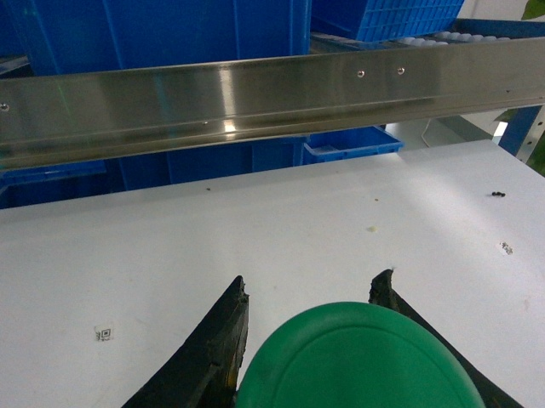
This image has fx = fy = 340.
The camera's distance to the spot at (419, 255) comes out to 0.41 meters.
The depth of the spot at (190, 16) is 0.38 meters.
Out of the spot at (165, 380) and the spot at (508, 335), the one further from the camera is the spot at (508, 335).
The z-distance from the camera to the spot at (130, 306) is 0.35 meters.
